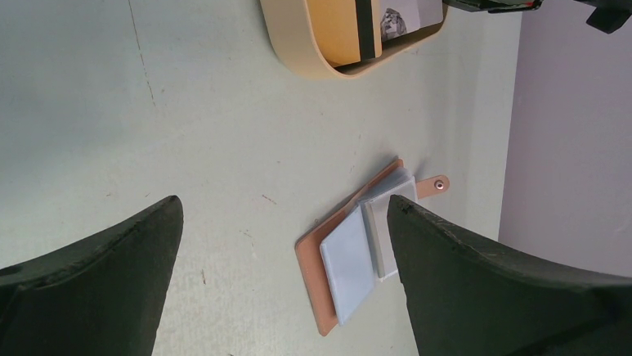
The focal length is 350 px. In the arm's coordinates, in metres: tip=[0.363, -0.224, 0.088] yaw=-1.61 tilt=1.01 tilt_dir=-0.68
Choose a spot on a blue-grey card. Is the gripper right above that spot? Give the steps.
Blue-grey card: at (347, 266)
Spot straight below the gripper: (192, 178)
Error right in the image ≈ 0.138 m
Error up in the image ≈ -0.095 m
Image right, in the arm's axes = (cos(yaw), sin(yaw)) = (cos(-1.61), sin(-1.61)) = (-0.039, -0.999)
Image up, in the arm's axes = (-sin(yaw), cos(yaw)) = (0.999, -0.039)
Move = error right × image right + error up × image up = 0.138 × (-0.039, -0.999) + (-0.095) × (0.999, -0.039) = (-0.100, -0.134) m
Goal = tip + move = (0.363, -0.224) + (-0.100, -0.134) = (0.263, -0.358) m
Length of the move = √((-0.100)² + (-0.134)²) = 0.167 m
Lined up (within 0.02 m)? 0.167 ≥ 0.02, so no
